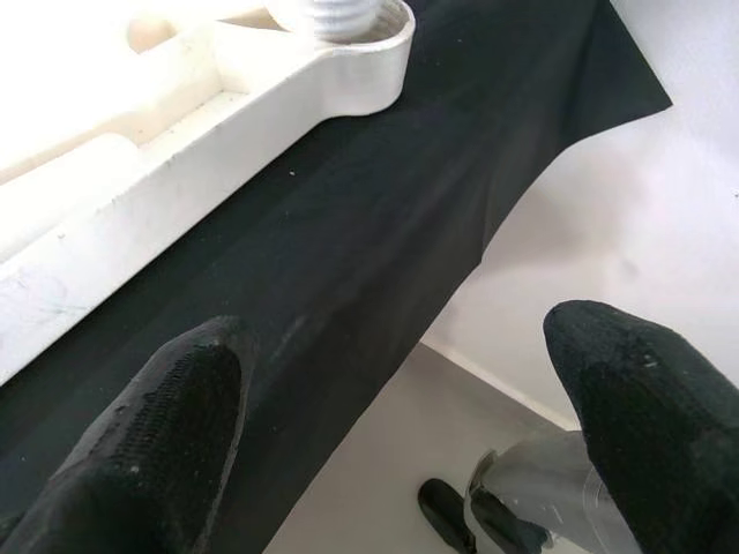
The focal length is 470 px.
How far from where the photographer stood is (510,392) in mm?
907

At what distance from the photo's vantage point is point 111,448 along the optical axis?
62mm

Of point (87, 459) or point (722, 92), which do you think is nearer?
point (87, 459)

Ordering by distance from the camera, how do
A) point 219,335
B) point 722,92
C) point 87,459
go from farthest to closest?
point 722,92 → point 219,335 → point 87,459

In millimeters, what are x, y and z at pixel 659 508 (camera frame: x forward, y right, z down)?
(68, 42, 34)

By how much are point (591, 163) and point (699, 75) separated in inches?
4.93

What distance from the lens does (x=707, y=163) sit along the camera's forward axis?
1.457ft

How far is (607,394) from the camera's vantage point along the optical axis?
7.9 centimetres

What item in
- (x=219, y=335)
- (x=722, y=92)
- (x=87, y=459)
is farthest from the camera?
(x=722, y=92)

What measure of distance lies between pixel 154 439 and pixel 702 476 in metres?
0.073

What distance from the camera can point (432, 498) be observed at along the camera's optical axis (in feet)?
2.590

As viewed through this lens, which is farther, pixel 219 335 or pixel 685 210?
pixel 685 210

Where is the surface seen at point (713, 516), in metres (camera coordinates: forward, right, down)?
(0.061, 0.045, 0.031)

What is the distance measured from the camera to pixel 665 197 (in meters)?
0.493

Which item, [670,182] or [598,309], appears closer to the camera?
[598,309]

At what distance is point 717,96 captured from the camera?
0.400m

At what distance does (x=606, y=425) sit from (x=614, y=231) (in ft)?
1.791

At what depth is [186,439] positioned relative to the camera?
6.8 cm

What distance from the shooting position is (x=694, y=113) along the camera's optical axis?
419 mm

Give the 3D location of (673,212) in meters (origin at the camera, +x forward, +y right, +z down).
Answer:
(0.501, 0.325, -0.070)

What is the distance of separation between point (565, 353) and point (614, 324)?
1.3 centimetres

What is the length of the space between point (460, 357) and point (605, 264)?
1.202ft
